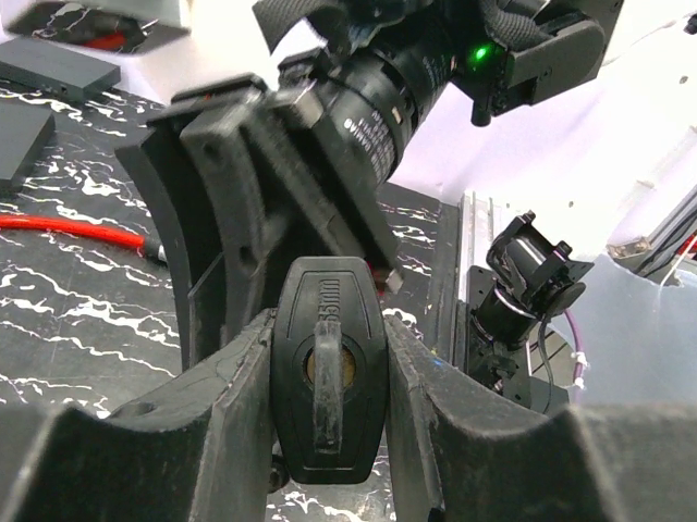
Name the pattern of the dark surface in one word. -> Marble
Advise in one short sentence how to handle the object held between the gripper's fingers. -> Grip it firmly by its sides and avoid bending the thin piece sticking out of its face.
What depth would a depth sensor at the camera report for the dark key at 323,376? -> 103mm.
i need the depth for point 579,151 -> 697mm.
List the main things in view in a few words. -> Black lock-like object, robot arms, red cable, dark flat boxes
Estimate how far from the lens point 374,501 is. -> 370mm.
